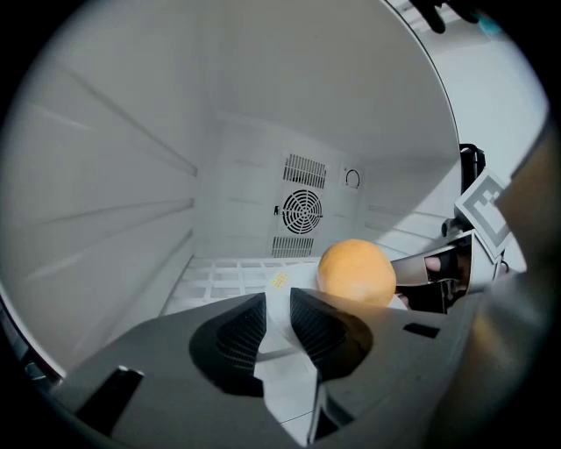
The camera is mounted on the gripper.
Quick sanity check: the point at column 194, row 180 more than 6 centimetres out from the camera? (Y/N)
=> Y
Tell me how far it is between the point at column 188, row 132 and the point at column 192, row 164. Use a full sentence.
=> The estimated distance from the point at column 192, row 164 to the point at column 188, row 132 is 3.9 centimetres.
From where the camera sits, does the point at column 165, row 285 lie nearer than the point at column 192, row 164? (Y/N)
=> Y
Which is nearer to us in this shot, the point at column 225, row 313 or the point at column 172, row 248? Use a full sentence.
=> Looking at the point at column 225, row 313 and the point at column 172, row 248, what sits nearer the lens is the point at column 225, row 313.
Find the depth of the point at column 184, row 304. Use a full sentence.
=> In this image, the depth of the point at column 184, row 304 is roughly 8.9 centimetres.
